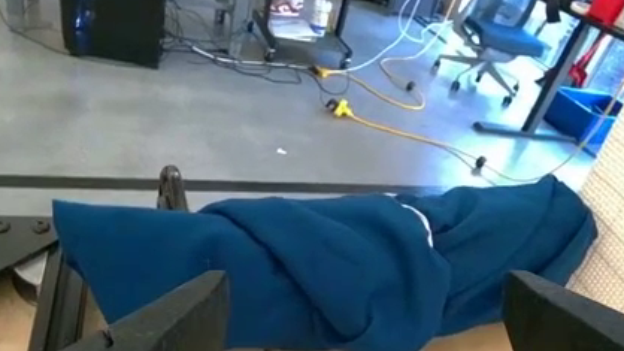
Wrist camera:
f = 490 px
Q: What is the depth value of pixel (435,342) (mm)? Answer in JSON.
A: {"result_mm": 299}
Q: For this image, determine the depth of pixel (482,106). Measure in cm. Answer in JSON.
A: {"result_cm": 329.8}
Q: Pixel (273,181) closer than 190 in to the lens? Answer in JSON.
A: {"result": true}
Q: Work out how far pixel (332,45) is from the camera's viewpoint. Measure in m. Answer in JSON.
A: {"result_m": 3.160}
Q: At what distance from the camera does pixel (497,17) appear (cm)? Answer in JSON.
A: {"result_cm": 365.0}
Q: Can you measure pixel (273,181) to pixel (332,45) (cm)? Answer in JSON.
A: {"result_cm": 151.3}
